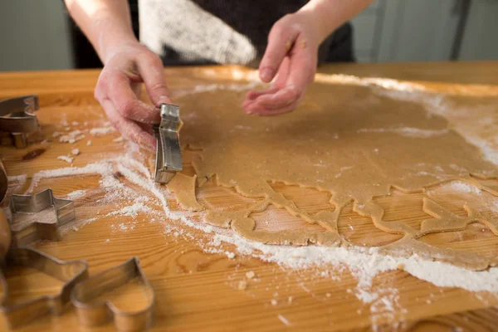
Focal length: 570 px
the metal cookie cutter at [168, 144] maximum length = 7.0 cm
camera depth of the metal cookie cutter at [168, 144] = 50.9 cm
